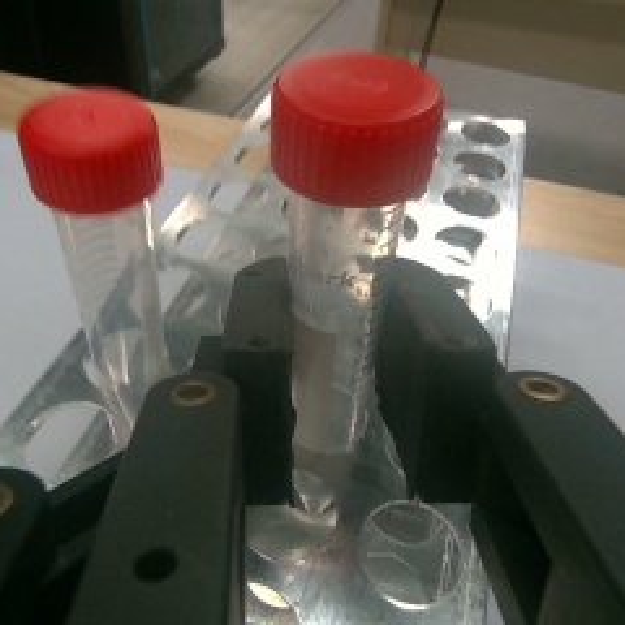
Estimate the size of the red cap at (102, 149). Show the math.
True span ≈ 2.0 cm
Edges: (25, 162), (158, 140)
Apparent span = √((158 - 25)² + (162 - 140)²) = 135 px
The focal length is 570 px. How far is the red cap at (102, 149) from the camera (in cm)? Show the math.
Distance = focal length × true span / apparent span = 570 × 2.0 / 135 = 8.4 cm
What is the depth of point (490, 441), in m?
0.075
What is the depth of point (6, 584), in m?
0.050
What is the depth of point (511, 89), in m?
2.006
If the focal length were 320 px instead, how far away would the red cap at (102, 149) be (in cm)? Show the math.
Distance = focal length × true span / apparent span = 320 × 2.0 / 135 = 4.7 cm
